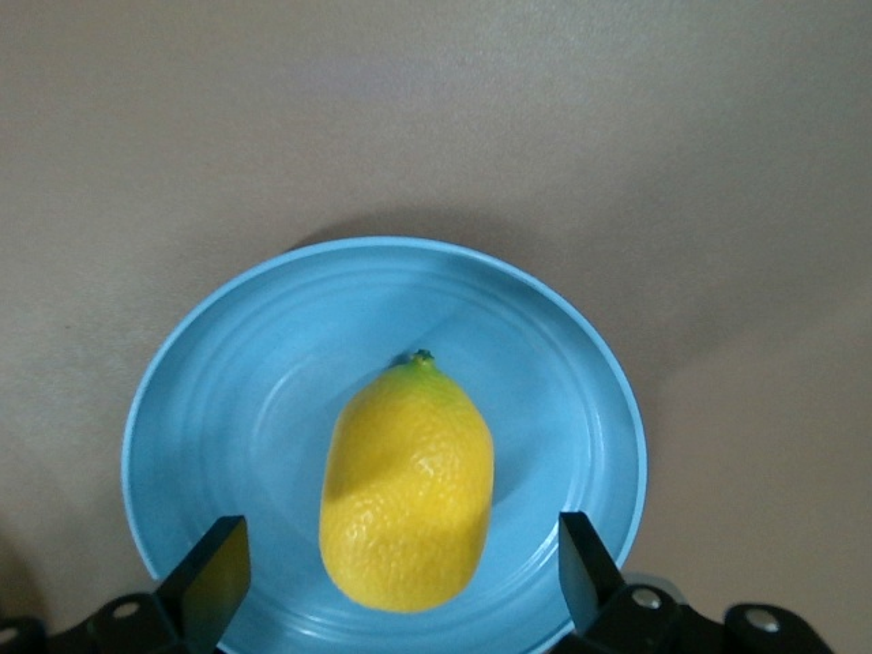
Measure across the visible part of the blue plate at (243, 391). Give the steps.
Physical size ≈ 17.6 cm
Edge pixels: (124, 445), (643, 445)
Size in pixels = 643 − 124 = 519 px
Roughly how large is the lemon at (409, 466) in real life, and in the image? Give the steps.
Physical size ≈ 8.3 cm
Edge pixels: (395, 611), (421, 351)
Size in pixels = √((421 − 395)² + (611 − 351)²) = 261 px
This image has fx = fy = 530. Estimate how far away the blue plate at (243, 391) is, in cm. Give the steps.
Distance = focal length × physical size / size in pixels = 530 × 17.6 / 519 = 18.0 cm
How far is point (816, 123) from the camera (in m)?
0.179
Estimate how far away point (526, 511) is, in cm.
20.5
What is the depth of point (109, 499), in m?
0.214
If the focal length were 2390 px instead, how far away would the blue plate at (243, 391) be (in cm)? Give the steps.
Distance = focal length × physical size / size in pixels = 2390 × 17.6 / 519 = 81.0 cm
